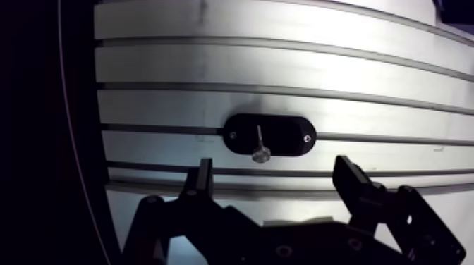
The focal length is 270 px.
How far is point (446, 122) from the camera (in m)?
0.288
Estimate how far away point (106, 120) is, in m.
0.298
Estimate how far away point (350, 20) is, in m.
0.252
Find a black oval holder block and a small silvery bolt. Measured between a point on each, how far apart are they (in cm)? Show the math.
Black oval holder block: pixel (288, 132), depth ≈ 28.3 cm
Small silvery bolt: pixel (262, 153), depth ≈ 25.0 cm
Gap in the image plane ≈ 3.8 cm
Depth gap = 28.3 - 25.0 = 3.3 cm
Total distance = sqrt(gap in the image plane^2 + depth gap^2) = sqrt(3.8^2 + 3.3^2) = 5.0 cm
